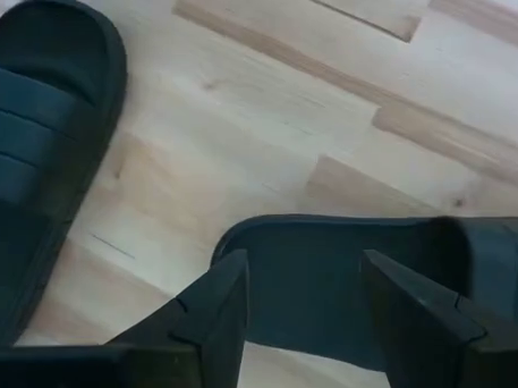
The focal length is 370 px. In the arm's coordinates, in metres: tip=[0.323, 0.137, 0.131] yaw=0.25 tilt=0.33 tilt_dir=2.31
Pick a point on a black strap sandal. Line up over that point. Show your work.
Black strap sandal: pixel (492, 275)
Where the gripper would land: (326, 221)
Offset right in the picture ≈ 0.083 m
Offset up in the picture ≈ -0.021 m
Picture right, in the arm's axes = (cos(yaw), sin(yaw)) = (cos(0.25), sin(0.25)) = (0.969, 0.247)
Picture up, in the arm's axes = (-sin(yaw), cos(yaw)) = (-0.247, 0.969)
Move = offset right · picture right + offset up · picture up = 0.083 · (0.969, 0.247) + (-0.021) · (-0.247, 0.969) = (0.086, 0.000) m
Target = tip + move = (0.323, 0.137) + (0.086, 0.000) = (0.409, 0.137) m
Length of the move = √(0.086² + 0.000²) = 0.086 m
Lined up to begin with (within 0.02 m)? 0.086 ≥ 0.02, so no
